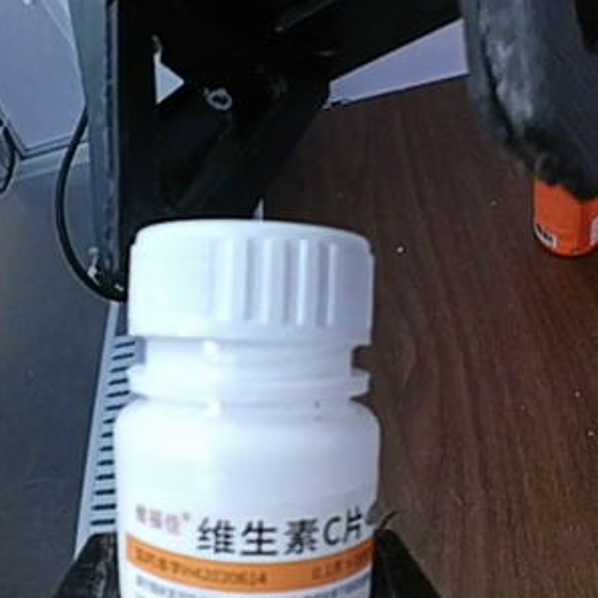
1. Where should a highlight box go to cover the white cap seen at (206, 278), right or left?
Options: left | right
left
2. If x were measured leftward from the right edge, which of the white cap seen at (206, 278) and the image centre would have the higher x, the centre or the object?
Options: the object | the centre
the object
